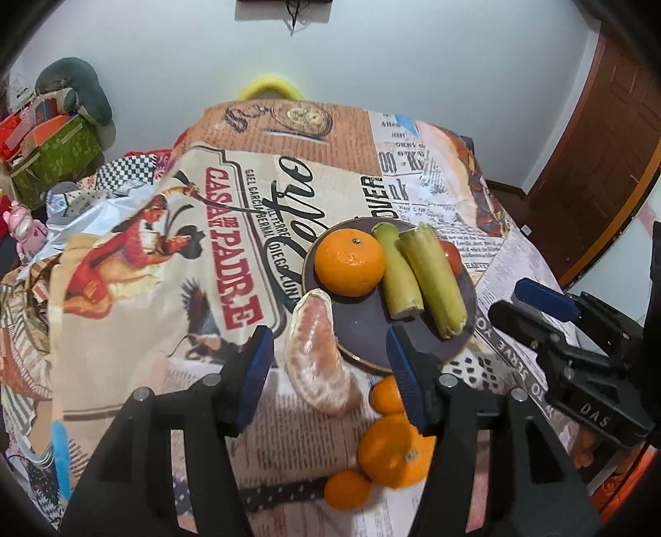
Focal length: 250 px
front-most of point 253,243, point 180,312: point 180,312
the pomelo segment located at 320,351 depth estimate: 0.193 meters
sensor-to-point 262,468 distance: 0.141 meters
the pomelo segment located at 320,351 to point 199,319 dist: 0.114 meters
depth difference (point 519,115 farther than point 214,110): 0.722 meters
3D dist point 373,198 to point 214,110: 0.393 meters
camera depth of point 373,198: 0.399 meters
camera depth of point 199,319: 0.207 meters
